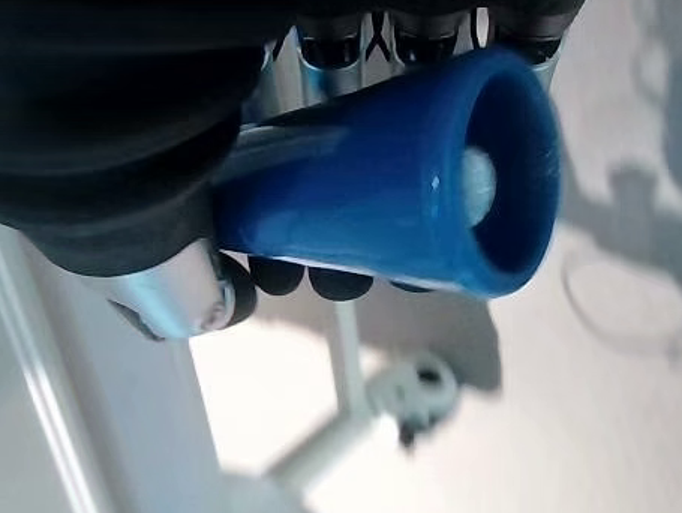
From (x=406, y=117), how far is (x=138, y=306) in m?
0.06

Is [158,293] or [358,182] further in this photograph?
[158,293]

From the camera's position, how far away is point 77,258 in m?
0.07

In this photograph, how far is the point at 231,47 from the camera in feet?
0.18

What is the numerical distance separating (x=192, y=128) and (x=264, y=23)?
1.4cm

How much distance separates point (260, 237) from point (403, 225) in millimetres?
30

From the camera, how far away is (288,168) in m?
0.07

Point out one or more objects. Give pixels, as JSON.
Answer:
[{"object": "blue handle", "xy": [396, 189]}]

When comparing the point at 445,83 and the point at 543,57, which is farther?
the point at 543,57

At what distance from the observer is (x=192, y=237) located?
0.257 ft

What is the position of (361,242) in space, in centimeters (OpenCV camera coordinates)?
(0.3, -0.2, 6.5)

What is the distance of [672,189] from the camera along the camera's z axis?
16.47 inches

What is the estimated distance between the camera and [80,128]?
1.85 inches

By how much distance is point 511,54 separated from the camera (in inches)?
2.54

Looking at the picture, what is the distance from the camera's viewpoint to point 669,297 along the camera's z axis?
0.45 meters

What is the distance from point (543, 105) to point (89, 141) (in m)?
0.06

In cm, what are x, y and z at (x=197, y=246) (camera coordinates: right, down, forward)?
(-2.4, -0.2, 8.2)

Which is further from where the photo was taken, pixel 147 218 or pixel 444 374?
pixel 444 374
